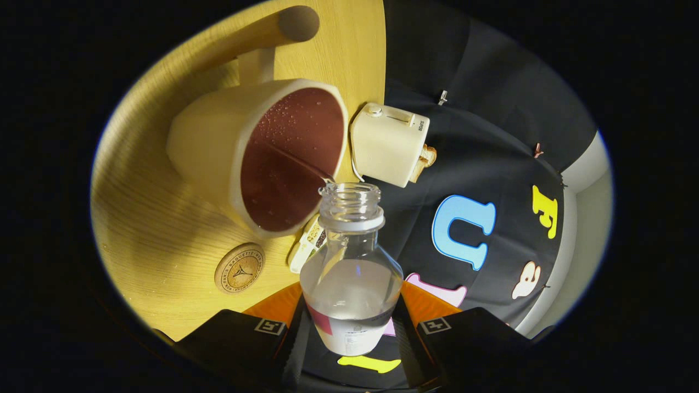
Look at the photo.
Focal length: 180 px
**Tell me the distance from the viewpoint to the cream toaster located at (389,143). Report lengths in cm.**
About 33.8 cm.

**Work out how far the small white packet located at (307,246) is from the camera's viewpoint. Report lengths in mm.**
About 346 mm.

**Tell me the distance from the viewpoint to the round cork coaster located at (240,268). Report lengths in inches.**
About 7.4 in.

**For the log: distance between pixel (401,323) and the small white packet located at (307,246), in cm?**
About 29.5 cm.

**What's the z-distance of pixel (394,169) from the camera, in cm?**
About 41.3 cm.

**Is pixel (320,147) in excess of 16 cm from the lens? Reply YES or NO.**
NO.

